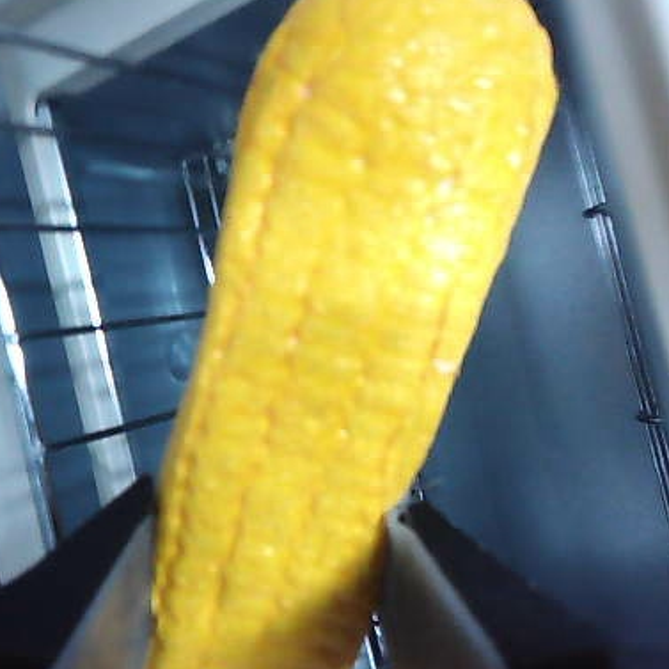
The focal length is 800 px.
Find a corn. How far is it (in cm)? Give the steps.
Location: (348, 325)
Opposite edges: (205, 319), (446, 405)
Size in the image = √((446 - 205)² + (405 - 319)²) = 256 px
Actual size ≈ 3.4 cm
Distance = focal length · actual size / size in the image = 800 · 3.4 / 256 = 10.6 cm
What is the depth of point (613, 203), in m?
0.153
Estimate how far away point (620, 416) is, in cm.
34.5
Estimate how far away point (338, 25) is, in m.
0.092
